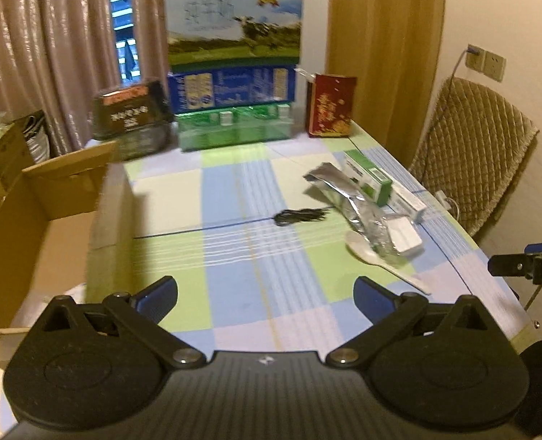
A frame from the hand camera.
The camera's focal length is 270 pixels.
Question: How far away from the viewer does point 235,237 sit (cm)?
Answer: 40.9 cm, roughly.

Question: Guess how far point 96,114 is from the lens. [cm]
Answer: Close to 46.2 cm.

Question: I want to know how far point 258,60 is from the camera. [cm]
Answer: Maybe 48.6 cm.

